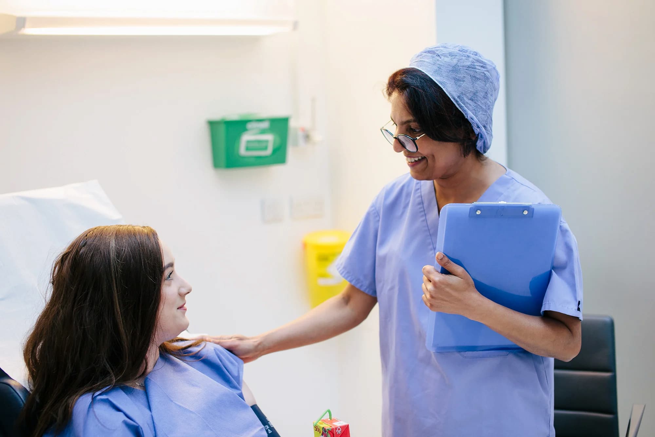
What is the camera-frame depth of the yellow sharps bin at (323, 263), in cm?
244.3
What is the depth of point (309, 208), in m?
2.557
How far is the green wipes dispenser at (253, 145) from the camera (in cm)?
223.2
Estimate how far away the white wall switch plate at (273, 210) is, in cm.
245.3
